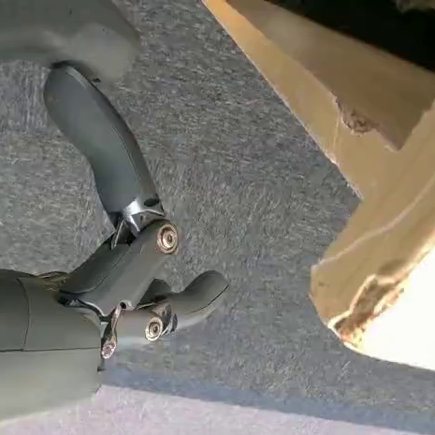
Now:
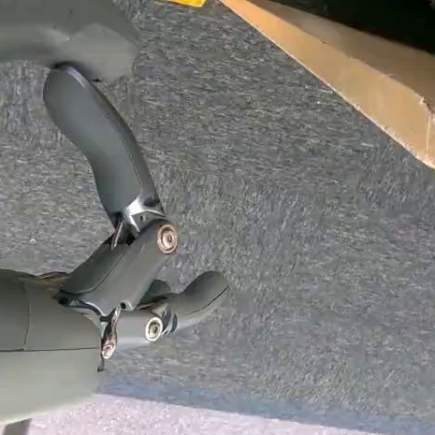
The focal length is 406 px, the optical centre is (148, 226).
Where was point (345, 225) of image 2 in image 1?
[309, 220]
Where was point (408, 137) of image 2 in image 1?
[321, 135]
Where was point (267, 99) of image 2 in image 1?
[237, 91]
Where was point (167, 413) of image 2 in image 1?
[132, 399]
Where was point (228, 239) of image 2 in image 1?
[196, 228]
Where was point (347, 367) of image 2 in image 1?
[306, 356]
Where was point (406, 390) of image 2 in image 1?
[360, 379]
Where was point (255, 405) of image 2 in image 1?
[218, 392]
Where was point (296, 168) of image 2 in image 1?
[264, 162]
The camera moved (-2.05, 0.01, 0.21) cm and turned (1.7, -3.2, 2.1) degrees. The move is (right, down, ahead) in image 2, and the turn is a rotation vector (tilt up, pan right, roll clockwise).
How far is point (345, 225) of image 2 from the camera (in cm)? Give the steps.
Same point in image 1: (309, 220)
Lens distortion: small
Without the rotation = (309, 220) rotated by (-1.7, 3.2, -2.1) degrees = (336, 226)
Shift in x = 336 - 345 = -9 px, too small to triangulate
Estimated depth ≈ 90.4 cm
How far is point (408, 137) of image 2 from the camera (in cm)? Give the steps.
Same point in image 1: (321, 135)
Lens distortion: small
Without the rotation = (321, 135) rotated by (-1.7, 3.2, -2.1) degrees = (344, 139)
Shift in x = 344 - 408 = -64 px
Pixels from centre = 344 - 148 = 196 px
Depth = (focal length × move right - pixels from centre × move ahead) / shift = (406 × (-2.05) - 196 × 0.21) / (-64) = (-832.3 - 41.16) / (-64) = -873.46 / (-64) = 13.6 cm
